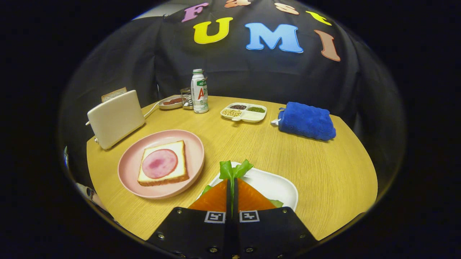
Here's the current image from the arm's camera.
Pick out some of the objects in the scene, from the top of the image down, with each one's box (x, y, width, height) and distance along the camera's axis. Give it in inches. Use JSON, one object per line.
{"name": "white bottle", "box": [191, 69, 18, 44], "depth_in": 15.8}
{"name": "blue towel", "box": [278, 102, 58, 39], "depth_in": 11.6}
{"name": "white divided plate", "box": [220, 103, 47, 20], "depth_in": 15.6}
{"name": "bread slice", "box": [138, 140, 51, 46], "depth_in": 6.9}
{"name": "pink ham slice", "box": [142, 149, 36, 30], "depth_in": 7.4}
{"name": "white divided plate", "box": [209, 162, 90, 49], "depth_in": 6.7}

